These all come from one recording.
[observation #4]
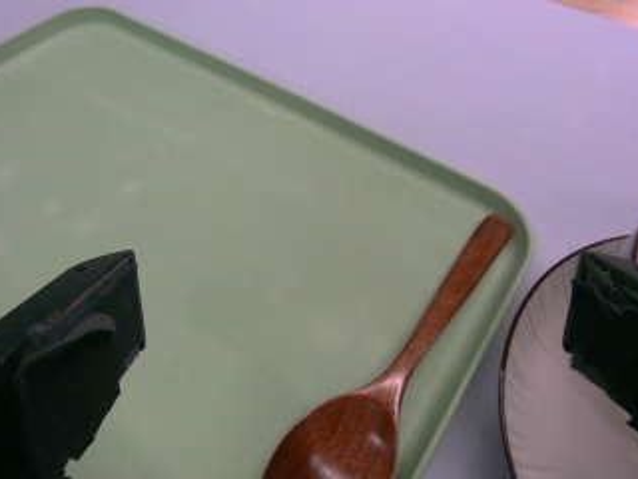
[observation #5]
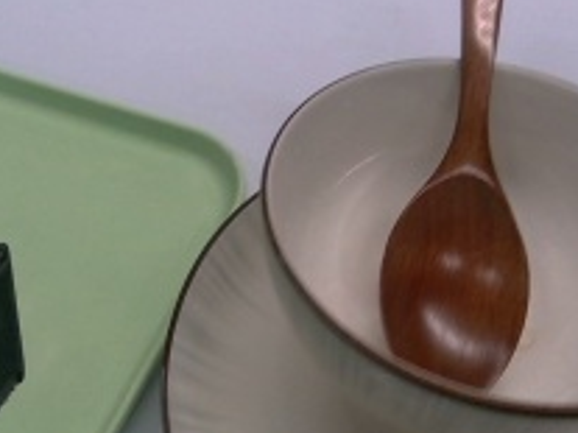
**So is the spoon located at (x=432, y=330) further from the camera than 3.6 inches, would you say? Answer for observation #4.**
Yes.

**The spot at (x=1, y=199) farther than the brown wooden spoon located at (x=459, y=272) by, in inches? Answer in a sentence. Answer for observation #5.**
The gap is 2.4 inches.

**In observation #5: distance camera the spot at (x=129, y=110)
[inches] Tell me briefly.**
Roughly 10.3 inches from the viewpoint.

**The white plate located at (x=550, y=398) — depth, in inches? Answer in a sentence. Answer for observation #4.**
I'd say 6.9 inches.

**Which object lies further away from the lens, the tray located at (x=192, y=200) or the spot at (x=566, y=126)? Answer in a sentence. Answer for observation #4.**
The spot at (x=566, y=126) is deeper.

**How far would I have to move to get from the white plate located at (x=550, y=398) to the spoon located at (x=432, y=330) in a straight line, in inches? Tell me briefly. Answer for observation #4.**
Estimated: 2.1 inches.

